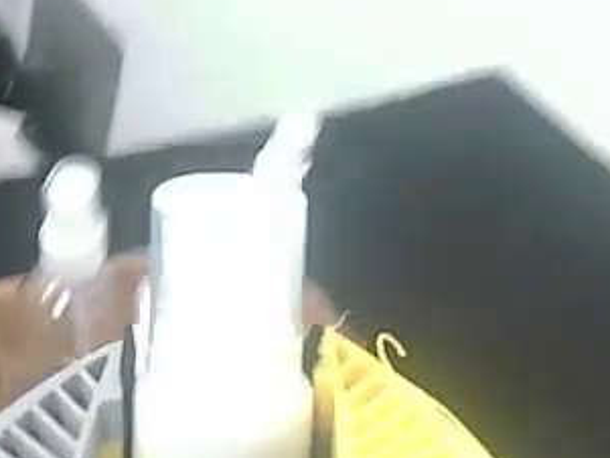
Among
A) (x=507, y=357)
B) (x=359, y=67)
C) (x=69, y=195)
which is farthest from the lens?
(x=359, y=67)

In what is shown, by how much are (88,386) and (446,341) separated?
467mm

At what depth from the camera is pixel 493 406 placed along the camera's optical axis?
53.3 cm

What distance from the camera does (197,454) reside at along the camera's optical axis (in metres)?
0.116

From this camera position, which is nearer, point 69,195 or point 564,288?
point 69,195

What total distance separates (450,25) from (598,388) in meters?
0.429

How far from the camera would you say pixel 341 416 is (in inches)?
4.39

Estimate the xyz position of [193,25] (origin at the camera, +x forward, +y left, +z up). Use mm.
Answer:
(1252, 152, 278)

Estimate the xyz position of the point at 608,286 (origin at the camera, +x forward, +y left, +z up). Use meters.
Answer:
(0.654, -0.209, -0.040)

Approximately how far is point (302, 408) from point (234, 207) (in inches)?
1.10

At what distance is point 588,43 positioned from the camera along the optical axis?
2.543 feet

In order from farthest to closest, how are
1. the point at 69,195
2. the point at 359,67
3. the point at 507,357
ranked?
the point at 359,67 → the point at 507,357 → the point at 69,195

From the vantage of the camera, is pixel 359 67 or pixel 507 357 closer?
pixel 507 357

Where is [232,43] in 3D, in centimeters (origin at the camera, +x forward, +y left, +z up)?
(118.6, 9.4, 23.9)

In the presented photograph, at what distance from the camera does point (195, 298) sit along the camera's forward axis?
116 mm

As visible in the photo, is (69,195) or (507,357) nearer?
(69,195)

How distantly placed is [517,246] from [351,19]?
0.416 metres

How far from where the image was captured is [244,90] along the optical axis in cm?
118.6

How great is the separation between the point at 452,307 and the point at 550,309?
0.071 meters

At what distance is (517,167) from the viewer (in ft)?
2.485

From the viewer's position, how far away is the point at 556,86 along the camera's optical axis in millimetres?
809

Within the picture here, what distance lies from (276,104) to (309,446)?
102.9cm

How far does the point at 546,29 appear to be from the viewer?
0.804m
